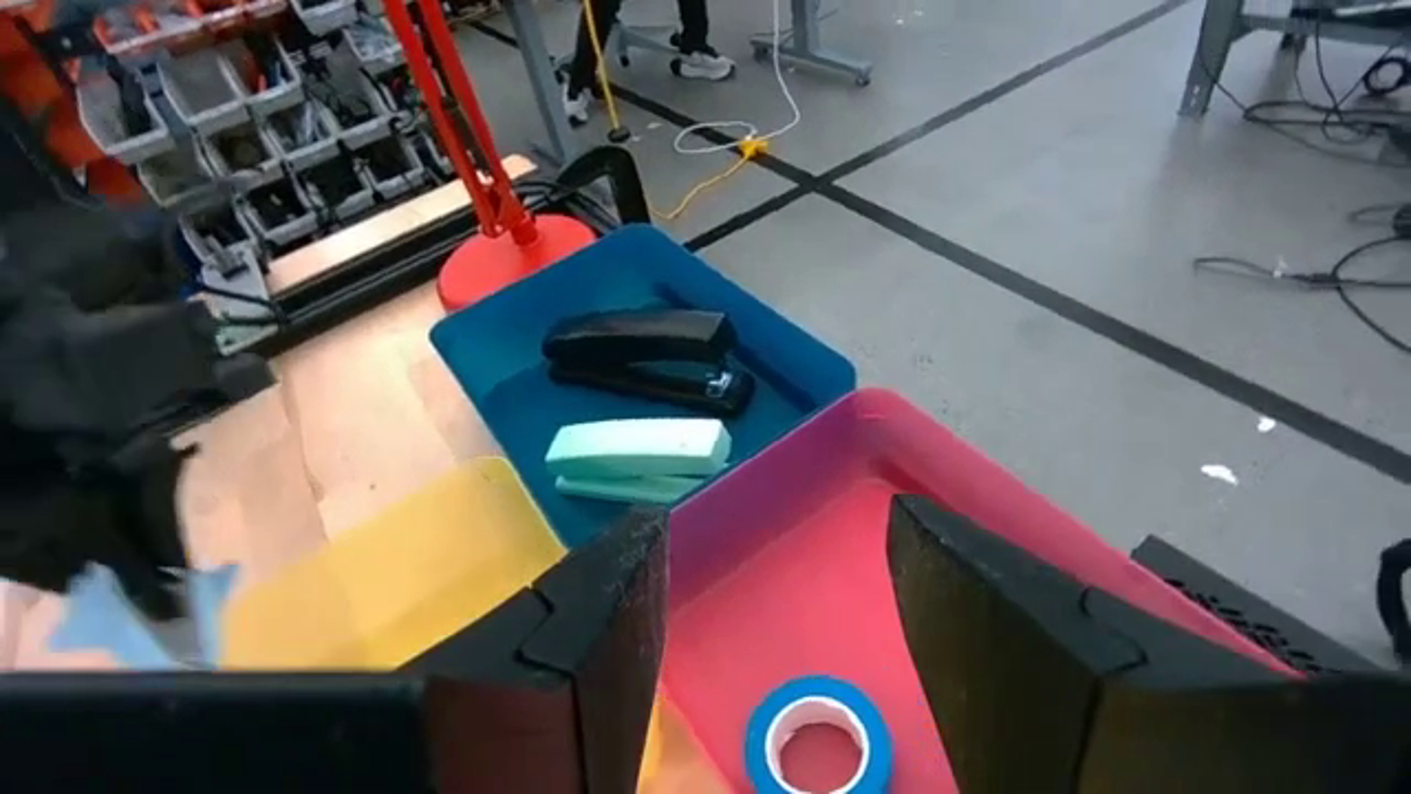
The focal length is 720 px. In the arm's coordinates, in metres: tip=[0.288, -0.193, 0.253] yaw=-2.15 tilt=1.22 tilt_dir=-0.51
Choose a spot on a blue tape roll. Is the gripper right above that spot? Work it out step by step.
Blue tape roll: pixel (816, 739)
Where the gripper would land: below the picture
Error right in the picture ~ -0.006 m
Error up in the picture ~ 0.075 m
Picture right, in the arm's axes = (cos(yaw), sin(yaw)) = (cos(-2.15), sin(-2.15)) = (-0.547, -0.837)
Picture up, in the arm's axes = (-sin(yaw), cos(yaw)) = (0.837, -0.547)
Move = error right * picture right + error up * picture up = -0.006 * (-0.547, -0.837) + 0.075 * (0.837, -0.547) = (0.066, -0.036) m
New position = tip + move = (0.288, -0.193) + (0.066, -0.036) = (0.354, -0.229) m
Length of the move = sqrt(0.066**2 + (-0.036)**2) = 0.075 m
Lined up (within 0.02 m)? 0.075 >= 0.02, so no
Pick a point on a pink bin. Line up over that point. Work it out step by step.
Pink bin: pixel (869, 477)
Where the gripper would land: below the picture
Error right in the picture ~ 0.042 m
Error up in the picture ~ 0.219 m
Picture right, in the arm's axes = (cos(yaw), sin(yaw)) = (cos(-2.15), sin(-2.15)) = (-0.547, -0.837)
Picture up, in the arm's axes = (-sin(yaw), cos(yaw)) = (0.837, -0.547)
Move = error right * picture right + error up * picture up = 0.042 * (-0.547, -0.837) + 0.219 * (0.837, -0.547) = (0.160, -0.155) m
New position = tip + move = (0.288, -0.193) + (0.160, -0.155) = (0.448, -0.348) m
Length of the move = sqrt(0.160**2 + (-0.155)**2) = 0.223 m
Lined up already (within 0.02 m)? 0.223 >= 0.02, so no
